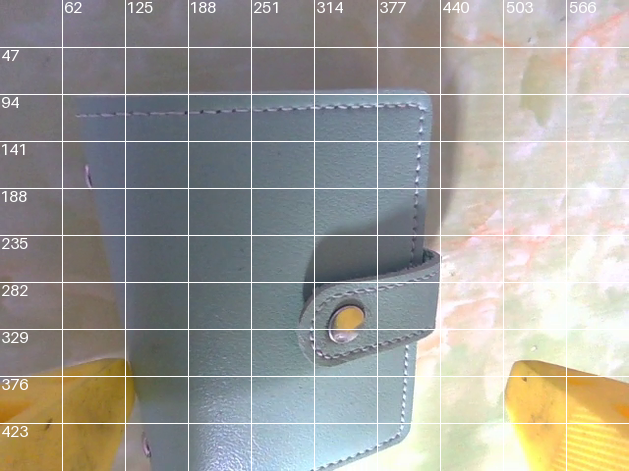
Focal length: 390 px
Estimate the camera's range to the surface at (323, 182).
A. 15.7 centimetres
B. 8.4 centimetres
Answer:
B
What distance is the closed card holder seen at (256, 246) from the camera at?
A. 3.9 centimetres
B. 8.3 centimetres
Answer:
B
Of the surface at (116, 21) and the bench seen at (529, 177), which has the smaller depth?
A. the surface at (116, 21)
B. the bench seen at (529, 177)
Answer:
A
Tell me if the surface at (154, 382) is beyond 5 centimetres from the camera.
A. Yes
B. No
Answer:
A
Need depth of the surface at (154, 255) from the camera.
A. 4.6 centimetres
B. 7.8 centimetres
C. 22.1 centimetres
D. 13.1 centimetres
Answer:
B
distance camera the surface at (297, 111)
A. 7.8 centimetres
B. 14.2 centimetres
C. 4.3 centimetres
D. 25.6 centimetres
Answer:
A
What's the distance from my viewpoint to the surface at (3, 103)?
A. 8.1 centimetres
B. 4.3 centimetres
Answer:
A
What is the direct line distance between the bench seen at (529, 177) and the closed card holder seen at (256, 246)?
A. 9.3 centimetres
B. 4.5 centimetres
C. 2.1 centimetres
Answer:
A
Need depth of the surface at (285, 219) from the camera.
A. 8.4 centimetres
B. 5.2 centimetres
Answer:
A
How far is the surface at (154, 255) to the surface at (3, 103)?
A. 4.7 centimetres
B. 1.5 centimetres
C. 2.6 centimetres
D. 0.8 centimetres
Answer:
A
